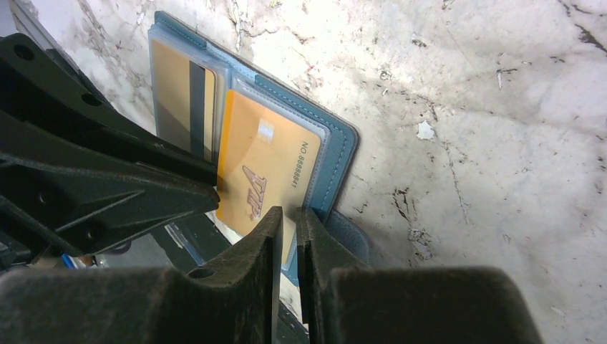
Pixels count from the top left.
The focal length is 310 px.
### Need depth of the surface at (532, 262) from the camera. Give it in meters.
0.092 meters, roughly.

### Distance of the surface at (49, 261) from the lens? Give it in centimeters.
Depth: 16.0 centimeters.

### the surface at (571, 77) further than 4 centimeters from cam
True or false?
true

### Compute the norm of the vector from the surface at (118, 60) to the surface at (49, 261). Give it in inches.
Around 7.0 inches.

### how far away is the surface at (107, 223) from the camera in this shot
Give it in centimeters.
It's about 17.1 centimeters away.

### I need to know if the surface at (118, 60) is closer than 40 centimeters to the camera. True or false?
true

